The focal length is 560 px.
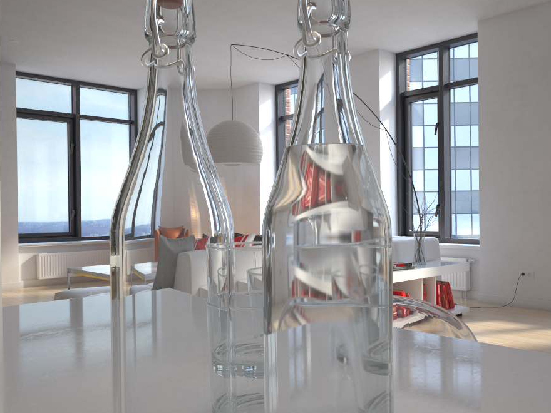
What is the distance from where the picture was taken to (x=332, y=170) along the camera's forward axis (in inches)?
10.0

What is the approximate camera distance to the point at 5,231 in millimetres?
7388

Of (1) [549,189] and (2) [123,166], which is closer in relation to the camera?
(1) [549,189]

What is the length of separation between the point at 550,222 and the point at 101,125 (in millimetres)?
6569

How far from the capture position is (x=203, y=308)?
27 centimetres

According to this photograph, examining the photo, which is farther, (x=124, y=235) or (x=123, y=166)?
(x=123, y=166)

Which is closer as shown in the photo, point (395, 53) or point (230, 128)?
point (230, 128)

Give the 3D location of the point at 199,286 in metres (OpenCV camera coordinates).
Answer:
(-0.04, 0.04, 0.27)

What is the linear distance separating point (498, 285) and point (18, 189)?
6.45 metres

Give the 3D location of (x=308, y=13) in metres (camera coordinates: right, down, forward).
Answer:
(0.02, -0.09, 0.27)

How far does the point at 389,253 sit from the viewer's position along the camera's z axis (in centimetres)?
26

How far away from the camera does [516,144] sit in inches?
220

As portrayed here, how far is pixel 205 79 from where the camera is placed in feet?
27.6

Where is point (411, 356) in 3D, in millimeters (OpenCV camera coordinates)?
(130, 143, 524)

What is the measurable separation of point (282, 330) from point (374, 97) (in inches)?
273

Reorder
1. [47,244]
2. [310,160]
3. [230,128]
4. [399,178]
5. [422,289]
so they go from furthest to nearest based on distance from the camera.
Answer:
1. [47,244]
2. [399,178]
3. [230,128]
4. [422,289]
5. [310,160]

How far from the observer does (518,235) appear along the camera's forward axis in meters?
5.56

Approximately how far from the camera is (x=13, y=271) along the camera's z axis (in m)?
7.44

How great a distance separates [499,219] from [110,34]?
469cm

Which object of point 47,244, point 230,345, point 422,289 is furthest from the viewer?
point 47,244

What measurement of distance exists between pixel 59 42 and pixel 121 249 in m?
7.00

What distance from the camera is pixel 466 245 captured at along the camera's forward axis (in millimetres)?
6059

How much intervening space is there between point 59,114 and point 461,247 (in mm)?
5964
